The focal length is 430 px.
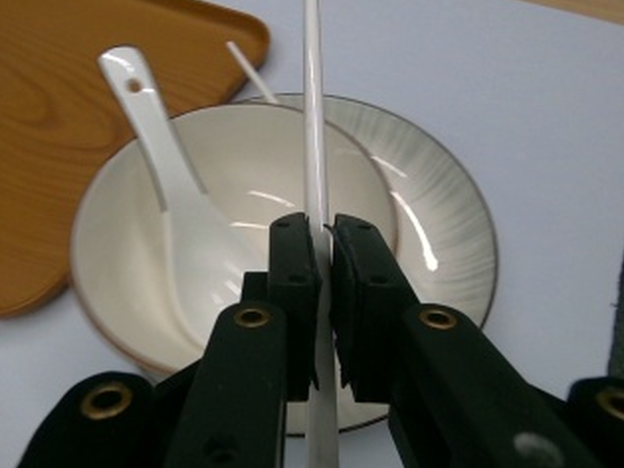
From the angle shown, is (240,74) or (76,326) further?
(240,74)

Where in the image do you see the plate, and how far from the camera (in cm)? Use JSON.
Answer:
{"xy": [446, 213], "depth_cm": 21.6}

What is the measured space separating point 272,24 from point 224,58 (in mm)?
54

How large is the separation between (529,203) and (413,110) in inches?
3.64

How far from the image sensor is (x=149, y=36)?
318 mm

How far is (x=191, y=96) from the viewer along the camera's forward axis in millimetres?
284

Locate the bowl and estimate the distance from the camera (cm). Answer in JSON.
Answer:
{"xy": [240, 165], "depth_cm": 18.7}

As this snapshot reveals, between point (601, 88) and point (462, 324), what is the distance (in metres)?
0.310

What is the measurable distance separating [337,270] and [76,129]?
0.244 metres

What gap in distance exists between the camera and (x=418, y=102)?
29.0 centimetres

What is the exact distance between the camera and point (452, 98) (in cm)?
29.3

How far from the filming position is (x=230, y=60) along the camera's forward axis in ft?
1.000

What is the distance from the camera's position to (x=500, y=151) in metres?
0.269

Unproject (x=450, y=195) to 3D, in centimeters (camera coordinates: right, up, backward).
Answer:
(6.8, 1.9, -21.8)

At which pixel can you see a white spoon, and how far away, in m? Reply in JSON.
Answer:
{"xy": [169, 213], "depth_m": 0.172}

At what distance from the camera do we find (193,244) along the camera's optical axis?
0.580 feet

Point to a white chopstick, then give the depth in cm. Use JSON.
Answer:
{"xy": [313, 116], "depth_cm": 12.9}

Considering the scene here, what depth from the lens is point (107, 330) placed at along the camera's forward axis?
0.150 m

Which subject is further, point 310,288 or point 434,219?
point 434,219

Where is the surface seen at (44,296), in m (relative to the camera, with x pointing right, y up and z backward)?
(-0.131, -0.031, -0.201)

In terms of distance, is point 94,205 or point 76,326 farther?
point 76,326
